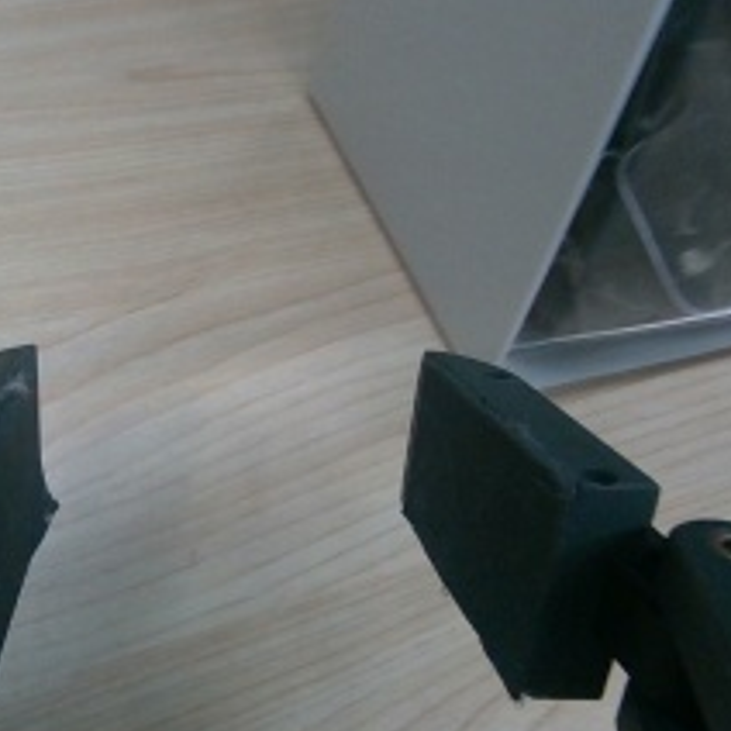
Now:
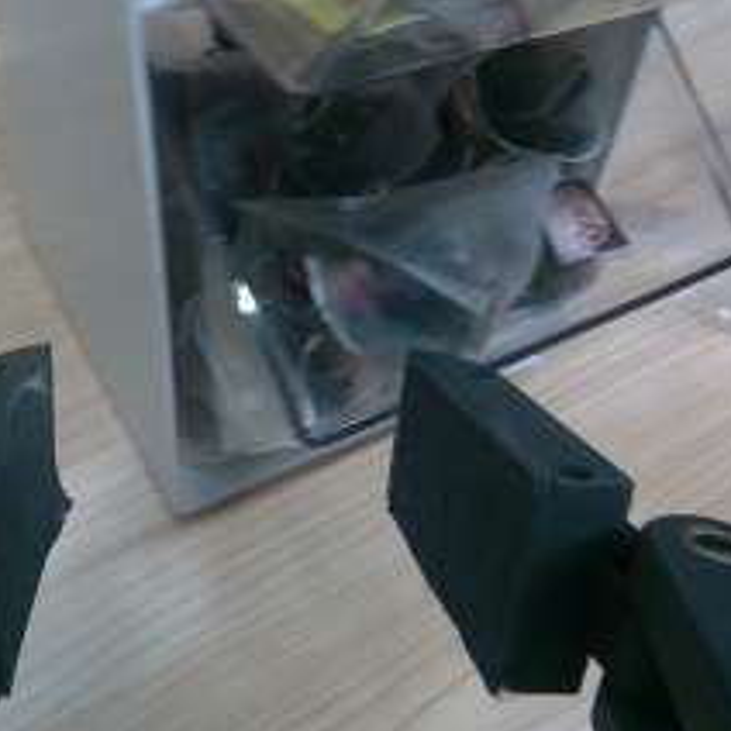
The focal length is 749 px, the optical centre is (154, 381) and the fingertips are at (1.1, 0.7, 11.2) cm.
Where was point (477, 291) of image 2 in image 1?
out of view
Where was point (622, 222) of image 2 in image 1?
out of view
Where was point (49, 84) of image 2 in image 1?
out of view
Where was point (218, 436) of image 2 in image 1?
[574, 318]
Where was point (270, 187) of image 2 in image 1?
out of view
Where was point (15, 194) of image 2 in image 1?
[295, 55]
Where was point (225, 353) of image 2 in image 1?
[662, 209]
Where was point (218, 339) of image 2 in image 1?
[654, 194]
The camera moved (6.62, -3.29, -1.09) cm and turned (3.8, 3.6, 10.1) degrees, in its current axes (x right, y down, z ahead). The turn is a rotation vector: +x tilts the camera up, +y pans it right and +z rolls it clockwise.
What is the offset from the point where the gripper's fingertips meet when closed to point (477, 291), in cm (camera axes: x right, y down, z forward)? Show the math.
Same point in image 1: out of view, so can't triangulate
Depth ~ 13.6 cm
Right of the camera = (x - centre x) * depth / focal length = (477 - 154) * 13.6 / 749 = 5.9 cm
Down from the camera = (y - centre y) * depth / focal length = (291 - 381) * 13.6 / 749 = -1.6 cm
Offset = (right, down, depth) - fingertips = (5.9, -1.6, 13.6) - (1.1, 0.7, 11.2) = (4.8, -2.3, 2.4) cm
Would closing now pinch that exact spot? no
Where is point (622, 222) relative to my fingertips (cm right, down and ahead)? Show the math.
Same point in image 1: out of view, so can't triangulate
Depth ~ 18.3 cm
Right of the camera = (x - centre x) * depth / focal length = (622 - 154) * 18.3 / 749 = 11.4 cm
Down from the camera = (y - centre y) * depth / focal length = (222 - 381) * 18.3 / 749 = -3.9 cm
Offset = (right, down, depth) - fingertips = (11.4, -3.9, 18.3) - (1.1, 0.7, 11.2) = (10.3, -4.6, 7.1) cm
Would closing now pinch that exact spot? no
